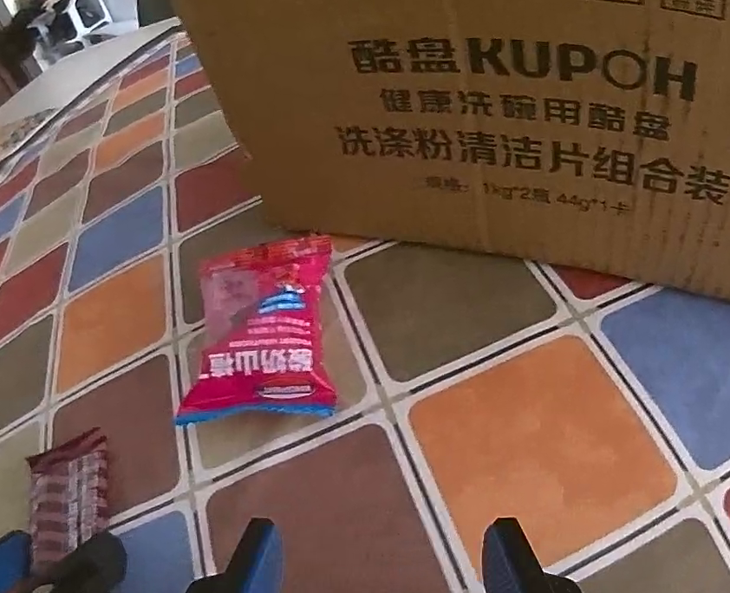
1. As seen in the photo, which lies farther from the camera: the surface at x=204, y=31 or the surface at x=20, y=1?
the surface at x=20, y=1
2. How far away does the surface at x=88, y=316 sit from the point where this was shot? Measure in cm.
25.7 cm
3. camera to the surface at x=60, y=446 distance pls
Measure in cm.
19.3 cm
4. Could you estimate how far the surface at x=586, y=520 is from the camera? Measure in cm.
13.2 cm
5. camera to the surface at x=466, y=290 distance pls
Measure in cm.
20.1 cm
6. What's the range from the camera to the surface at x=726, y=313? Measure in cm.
16.6 cm
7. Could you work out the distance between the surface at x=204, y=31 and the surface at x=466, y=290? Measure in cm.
13.8 cm
